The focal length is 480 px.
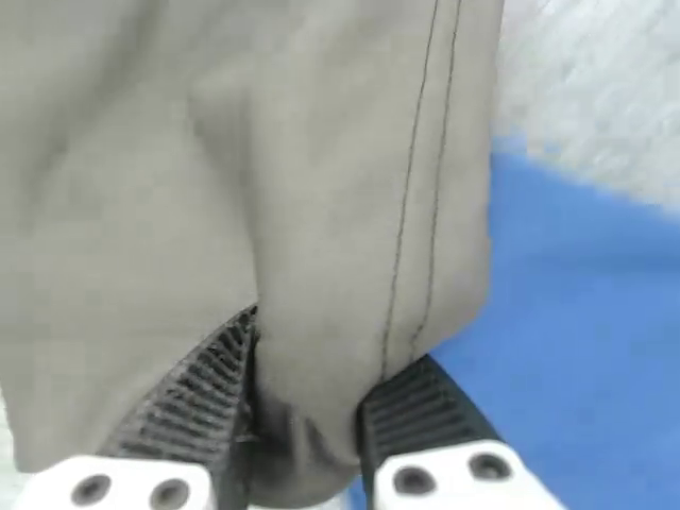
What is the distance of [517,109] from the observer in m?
0.173

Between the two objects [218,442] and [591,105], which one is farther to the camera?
[591,105]

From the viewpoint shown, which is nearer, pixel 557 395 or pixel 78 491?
pixel 78 491

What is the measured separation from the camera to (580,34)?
0.170m

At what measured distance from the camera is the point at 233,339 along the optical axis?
0.418 ft

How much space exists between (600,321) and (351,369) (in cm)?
10.3

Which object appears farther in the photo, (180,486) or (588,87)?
(588,87)

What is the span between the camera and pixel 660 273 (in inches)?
6.68

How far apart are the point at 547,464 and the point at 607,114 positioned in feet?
0.427

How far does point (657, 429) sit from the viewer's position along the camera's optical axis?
18.3 centimetres

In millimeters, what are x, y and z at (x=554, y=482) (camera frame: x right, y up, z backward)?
(82, -87, -180)

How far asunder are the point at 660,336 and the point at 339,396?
0.129 meters

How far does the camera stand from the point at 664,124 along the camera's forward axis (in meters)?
0.179

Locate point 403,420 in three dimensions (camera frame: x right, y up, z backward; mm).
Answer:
(15, -36, -103)

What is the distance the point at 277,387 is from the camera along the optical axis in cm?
12.5

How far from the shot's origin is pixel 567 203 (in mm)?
162

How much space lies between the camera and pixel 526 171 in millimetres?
160

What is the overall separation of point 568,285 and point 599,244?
0.017 metres

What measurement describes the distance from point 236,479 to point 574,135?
0.524ft

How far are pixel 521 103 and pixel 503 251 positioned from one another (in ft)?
0.179

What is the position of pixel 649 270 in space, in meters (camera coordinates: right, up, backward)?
(0.110, -0.007, -0.169)
